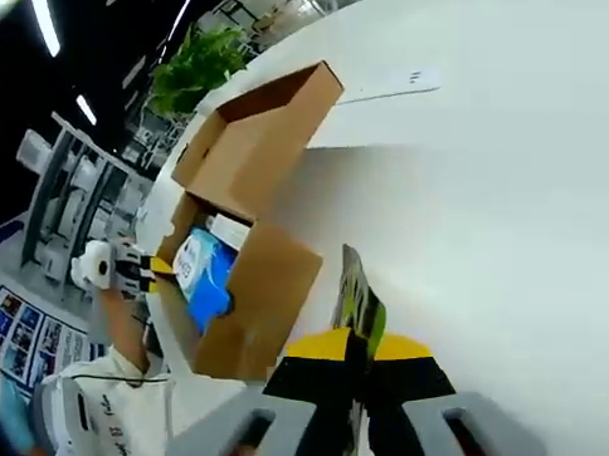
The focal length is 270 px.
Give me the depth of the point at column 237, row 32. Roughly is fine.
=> That's 63 centimetres.
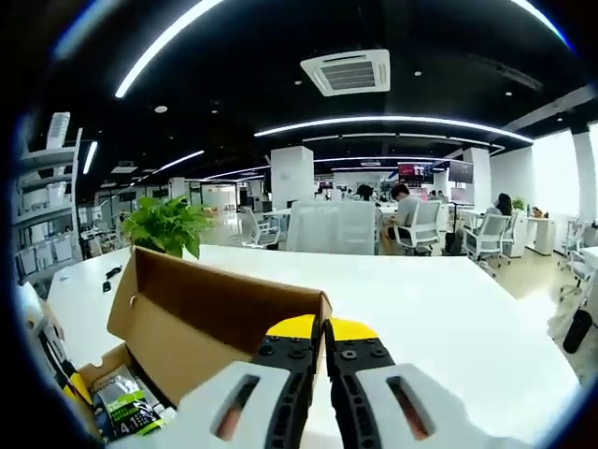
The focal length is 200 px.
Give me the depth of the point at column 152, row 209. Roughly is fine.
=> That's 47 centimetres.
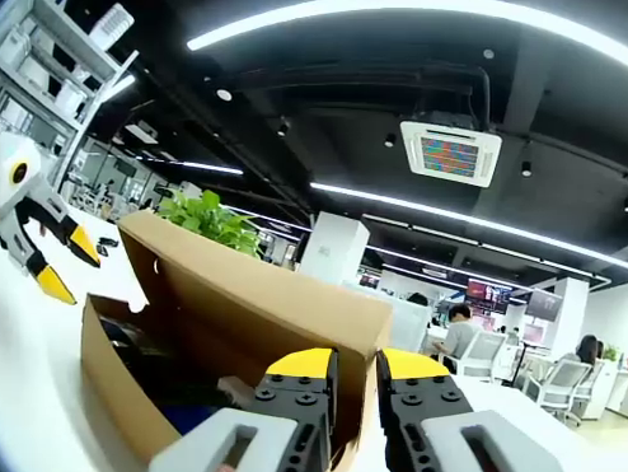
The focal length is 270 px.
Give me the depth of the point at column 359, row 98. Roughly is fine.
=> That's 238 centimetres.
